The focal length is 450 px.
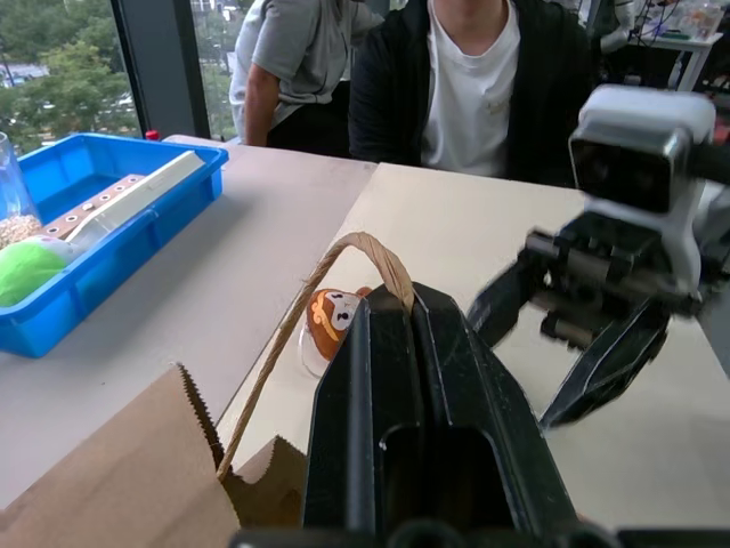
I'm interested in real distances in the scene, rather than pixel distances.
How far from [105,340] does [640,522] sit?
0.429 m

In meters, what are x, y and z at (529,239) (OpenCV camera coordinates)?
(0.083, -0.018, 0.225)

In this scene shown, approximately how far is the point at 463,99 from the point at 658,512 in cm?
78.2

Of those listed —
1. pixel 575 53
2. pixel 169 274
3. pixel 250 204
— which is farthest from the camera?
pixel 575 53

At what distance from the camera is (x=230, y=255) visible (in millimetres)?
518

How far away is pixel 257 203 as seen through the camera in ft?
2.042

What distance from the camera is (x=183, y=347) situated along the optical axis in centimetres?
39.7

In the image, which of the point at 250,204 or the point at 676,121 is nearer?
the point at 676,121

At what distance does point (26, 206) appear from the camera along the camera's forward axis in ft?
1.551

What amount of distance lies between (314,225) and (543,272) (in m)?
0.388

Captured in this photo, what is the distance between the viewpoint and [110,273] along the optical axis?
435 mm

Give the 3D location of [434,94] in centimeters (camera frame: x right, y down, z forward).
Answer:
(13.7, -35.7, 88.4)

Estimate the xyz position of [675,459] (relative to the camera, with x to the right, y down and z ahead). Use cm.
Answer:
(21.6, 12.8, 30.8)

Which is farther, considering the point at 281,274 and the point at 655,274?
the point at 281,274

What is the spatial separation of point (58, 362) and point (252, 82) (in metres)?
1.159

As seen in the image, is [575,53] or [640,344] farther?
[575,53]

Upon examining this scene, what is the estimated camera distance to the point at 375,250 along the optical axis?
9.7 centimetres

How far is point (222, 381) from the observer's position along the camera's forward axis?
0.365m

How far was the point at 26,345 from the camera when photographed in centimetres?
35.7

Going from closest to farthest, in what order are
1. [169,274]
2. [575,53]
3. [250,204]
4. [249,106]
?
[169,274], [250,204], [575,53], [249,106]

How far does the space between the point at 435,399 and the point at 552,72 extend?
37.55 inches

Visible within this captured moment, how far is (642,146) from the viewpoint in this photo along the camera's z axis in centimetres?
17.4

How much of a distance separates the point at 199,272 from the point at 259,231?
0.102m
